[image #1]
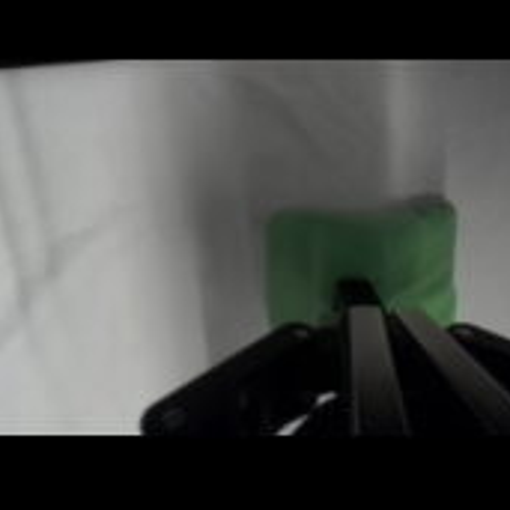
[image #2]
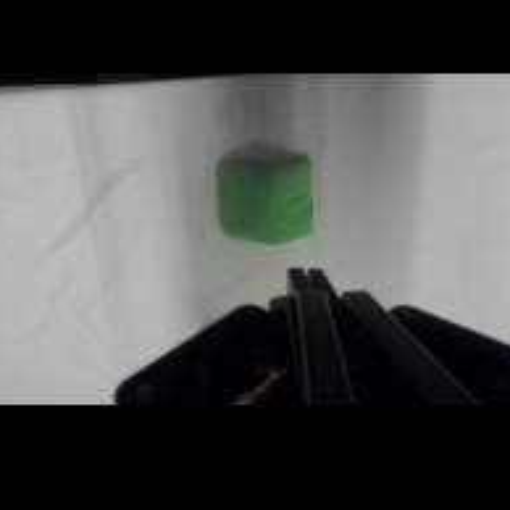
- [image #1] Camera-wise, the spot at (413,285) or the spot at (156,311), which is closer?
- the spot at (413,285)
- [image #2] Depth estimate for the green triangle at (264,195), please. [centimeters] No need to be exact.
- roughly 30 cm
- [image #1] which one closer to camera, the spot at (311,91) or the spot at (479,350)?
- the spot at (479,350)
